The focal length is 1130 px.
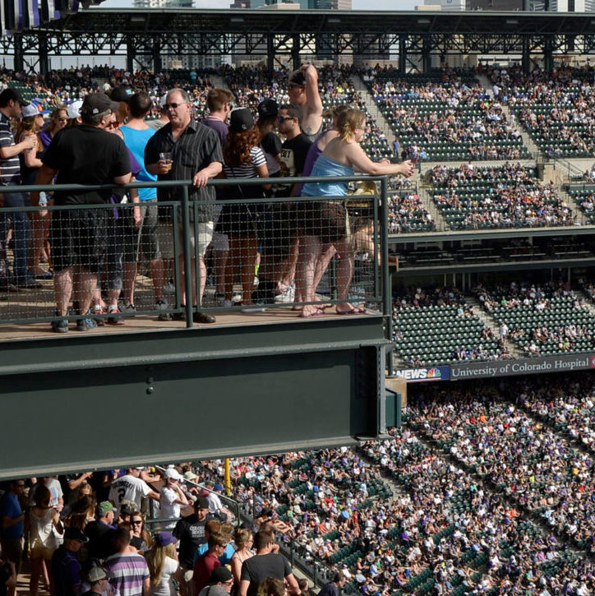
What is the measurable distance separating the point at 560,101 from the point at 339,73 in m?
8.18

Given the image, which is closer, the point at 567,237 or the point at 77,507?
the point at 77,507

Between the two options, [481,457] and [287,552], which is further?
[481,457]

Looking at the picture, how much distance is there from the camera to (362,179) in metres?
6.20

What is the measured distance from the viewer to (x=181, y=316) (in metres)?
6.05

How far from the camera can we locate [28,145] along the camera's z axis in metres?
7.74

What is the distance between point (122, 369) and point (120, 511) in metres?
5.21

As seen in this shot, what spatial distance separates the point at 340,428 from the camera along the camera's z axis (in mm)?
6162

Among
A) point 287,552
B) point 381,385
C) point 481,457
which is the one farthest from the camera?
point 481,457

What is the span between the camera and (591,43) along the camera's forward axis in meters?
43.3

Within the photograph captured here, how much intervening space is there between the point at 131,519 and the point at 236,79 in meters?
29.7

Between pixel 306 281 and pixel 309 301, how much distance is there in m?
0.19

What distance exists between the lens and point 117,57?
38.9 meters

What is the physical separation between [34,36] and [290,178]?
31550 millimetres

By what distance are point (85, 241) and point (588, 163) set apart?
33896mm

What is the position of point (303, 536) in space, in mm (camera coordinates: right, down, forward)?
(169, 4947, 24627)

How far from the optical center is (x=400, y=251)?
112 ft

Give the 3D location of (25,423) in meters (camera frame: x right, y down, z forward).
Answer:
(-1.28, 0.58, 5.61)

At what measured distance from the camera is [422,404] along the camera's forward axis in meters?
31.8

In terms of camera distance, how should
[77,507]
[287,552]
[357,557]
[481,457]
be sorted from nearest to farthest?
[77,507], [287,552], [357,557], [481,457]

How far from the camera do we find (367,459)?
28.5 m

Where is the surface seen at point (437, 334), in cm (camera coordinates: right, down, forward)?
(400, 101, 3228)

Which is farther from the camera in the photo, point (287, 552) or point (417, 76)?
point (417, 76)
